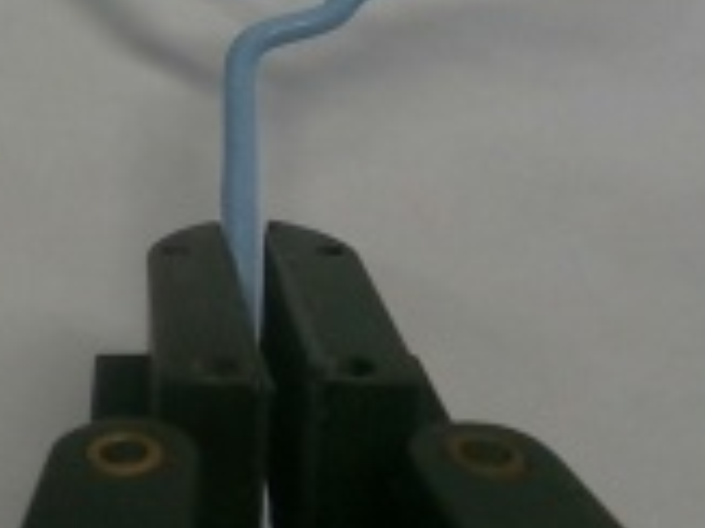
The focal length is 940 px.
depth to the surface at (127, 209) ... 0.132 m.
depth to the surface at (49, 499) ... 0.063 m.
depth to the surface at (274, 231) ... 0.106 m.
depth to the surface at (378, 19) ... 0.159 m.
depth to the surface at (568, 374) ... 0.143 m.
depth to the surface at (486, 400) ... 0.137 m.
